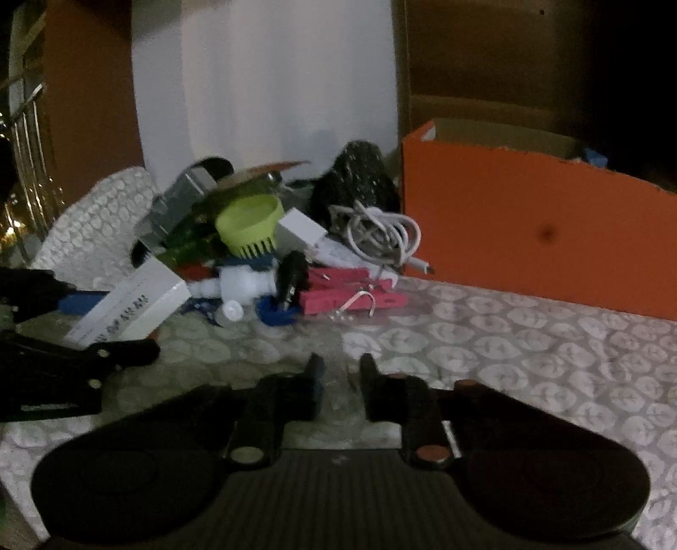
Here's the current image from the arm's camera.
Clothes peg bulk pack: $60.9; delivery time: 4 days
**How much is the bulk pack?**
$60.9

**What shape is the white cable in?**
The white cable is wound into a loose, rounded coil.

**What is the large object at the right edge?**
Box

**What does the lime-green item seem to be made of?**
Plastic

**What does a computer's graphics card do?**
Renders images for the display

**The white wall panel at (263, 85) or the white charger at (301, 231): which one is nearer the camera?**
The white charger

